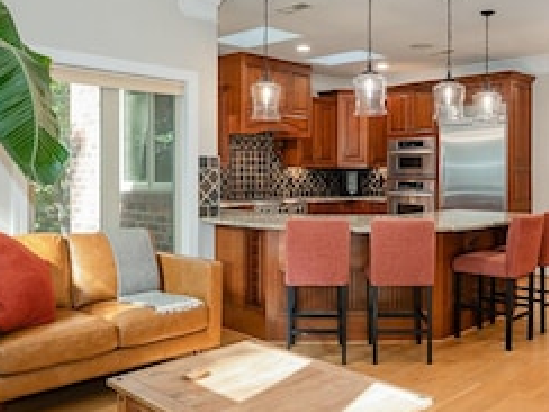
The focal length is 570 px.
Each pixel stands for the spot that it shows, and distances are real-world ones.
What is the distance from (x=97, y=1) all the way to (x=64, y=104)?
76 cm

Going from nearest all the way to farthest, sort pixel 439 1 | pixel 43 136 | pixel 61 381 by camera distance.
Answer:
pixel 43 136
pixel 61 381
pixel 439 1

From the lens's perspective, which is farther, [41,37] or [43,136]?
[41,37]

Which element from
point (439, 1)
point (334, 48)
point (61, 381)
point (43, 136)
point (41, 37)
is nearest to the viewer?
point (43, 136)

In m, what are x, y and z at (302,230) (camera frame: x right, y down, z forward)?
(0.21, 0.15, 3.87)

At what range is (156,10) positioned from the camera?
439cm

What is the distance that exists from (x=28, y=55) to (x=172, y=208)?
2.52 m

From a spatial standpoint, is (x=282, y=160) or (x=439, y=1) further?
(x=282, y=160)

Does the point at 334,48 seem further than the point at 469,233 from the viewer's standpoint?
Yes

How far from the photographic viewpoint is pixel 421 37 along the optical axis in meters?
5.81

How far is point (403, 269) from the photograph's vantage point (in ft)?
12.7

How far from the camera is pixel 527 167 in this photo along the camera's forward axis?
22.3ft

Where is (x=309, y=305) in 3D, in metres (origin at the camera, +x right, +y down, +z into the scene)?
(0.30, 0.75, 4.50)

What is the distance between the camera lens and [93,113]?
4.32 m

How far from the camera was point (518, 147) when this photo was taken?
21.9 feet

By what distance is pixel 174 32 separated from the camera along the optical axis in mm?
4508

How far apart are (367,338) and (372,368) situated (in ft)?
1.86

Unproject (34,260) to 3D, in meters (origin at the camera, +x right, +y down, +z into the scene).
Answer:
(-1.27, 0.28, 3.28)

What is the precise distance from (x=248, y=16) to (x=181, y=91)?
3.66 feet

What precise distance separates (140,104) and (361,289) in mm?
2242

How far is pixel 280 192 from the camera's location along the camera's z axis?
297 inches

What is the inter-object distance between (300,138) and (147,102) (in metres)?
2.97

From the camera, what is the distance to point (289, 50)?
6.83 meters
